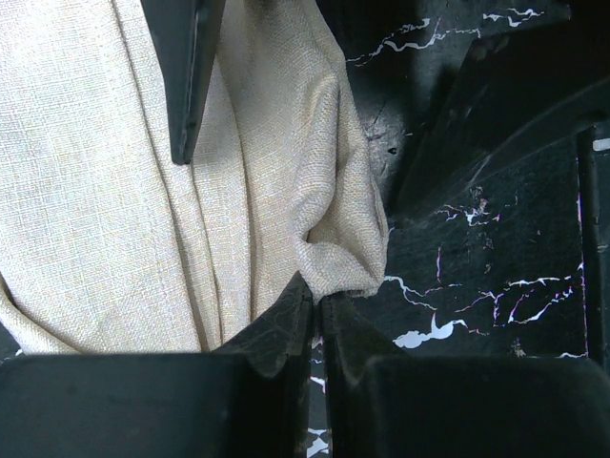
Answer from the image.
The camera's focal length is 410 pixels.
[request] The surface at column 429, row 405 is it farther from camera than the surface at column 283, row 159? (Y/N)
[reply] N
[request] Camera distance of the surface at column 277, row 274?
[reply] 16.8 centimeters
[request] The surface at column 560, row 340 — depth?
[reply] 19.7 centimeters
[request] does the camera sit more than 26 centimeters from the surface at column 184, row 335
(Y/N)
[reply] N
